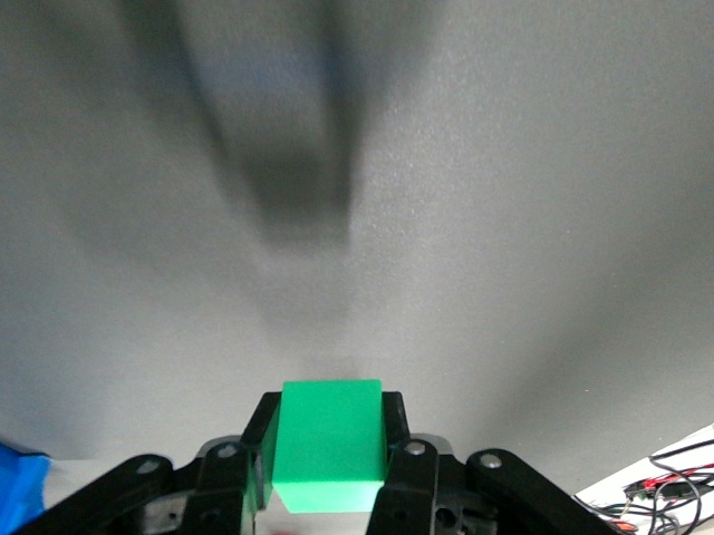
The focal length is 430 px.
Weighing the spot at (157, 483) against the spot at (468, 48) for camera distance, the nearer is the spot at (157, 483).
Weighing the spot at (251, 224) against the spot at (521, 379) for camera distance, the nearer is the spot at (251, 224).
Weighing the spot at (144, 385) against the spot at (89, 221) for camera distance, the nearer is the spot at (89, 221).
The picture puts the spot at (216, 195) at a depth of 17 centimetres.
